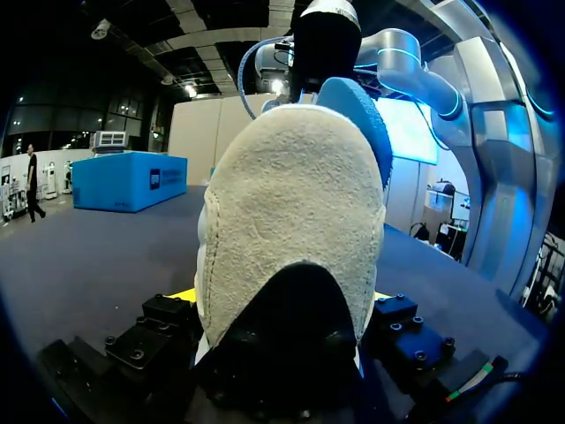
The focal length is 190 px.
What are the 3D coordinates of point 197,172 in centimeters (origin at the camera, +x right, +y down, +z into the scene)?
(-113.7, -59.2, 231.0)

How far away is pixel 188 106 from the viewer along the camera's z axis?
2122mm

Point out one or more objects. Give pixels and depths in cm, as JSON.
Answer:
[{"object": "shoe", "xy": [291, 203], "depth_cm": 5.5}]

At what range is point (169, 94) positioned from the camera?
13.099 ft

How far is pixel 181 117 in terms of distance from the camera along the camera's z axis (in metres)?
2.152

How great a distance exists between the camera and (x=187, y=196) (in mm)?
596

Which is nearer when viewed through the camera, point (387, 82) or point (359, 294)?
point (359, 294)

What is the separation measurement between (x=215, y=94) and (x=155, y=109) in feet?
6.368

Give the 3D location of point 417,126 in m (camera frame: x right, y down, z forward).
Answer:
(1.376, -0.905, 1.353)

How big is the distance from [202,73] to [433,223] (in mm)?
6040

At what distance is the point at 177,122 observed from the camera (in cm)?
216.3

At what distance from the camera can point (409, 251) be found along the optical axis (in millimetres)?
271

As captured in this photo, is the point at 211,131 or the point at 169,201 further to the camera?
the point at 211,131

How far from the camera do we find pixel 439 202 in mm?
2052

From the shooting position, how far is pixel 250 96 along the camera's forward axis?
2.028m

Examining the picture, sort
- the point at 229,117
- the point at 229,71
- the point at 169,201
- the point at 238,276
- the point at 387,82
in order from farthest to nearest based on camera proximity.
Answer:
the point at 229,71
the point at 229,117
the point at 169,201
the point at 387,82
the point at 238,276

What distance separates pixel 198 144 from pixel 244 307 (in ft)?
8.631

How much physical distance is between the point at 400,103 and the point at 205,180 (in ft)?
8.354
